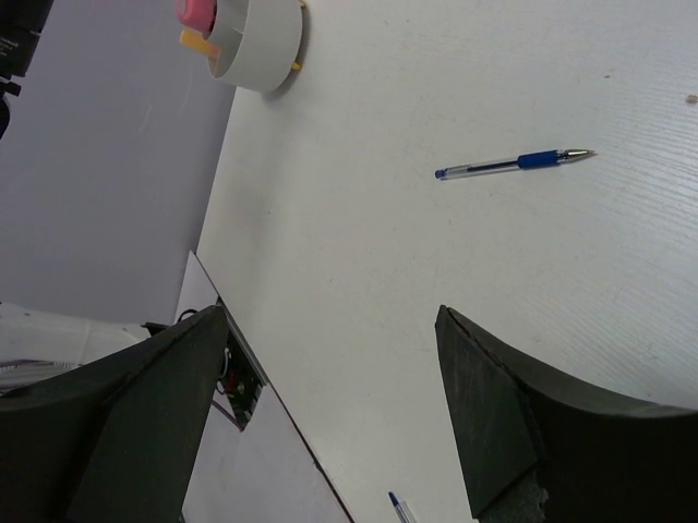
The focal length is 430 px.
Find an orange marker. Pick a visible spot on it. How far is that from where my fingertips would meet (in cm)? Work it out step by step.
Where the fingertips would meet: pixel (331, 315), depth ≈ 14.9 cm
Orange marker: pixel (200, 44), depth ≈ 61.7 cm
Ahead = object depth − fingertip depth = 61.7 − 14.9 = 46.8 cm
Right of the fingertips ≈ -21.1 cm
Down from the fingertips ≈ -34.3 cm
Total distance = √(ahead² + right² + down²) = √(46.8² + (-21.1)² + (-34.3)²) = 61.7 cm
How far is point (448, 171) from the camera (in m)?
0.393
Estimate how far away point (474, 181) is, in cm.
37.1
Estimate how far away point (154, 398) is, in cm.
9.4
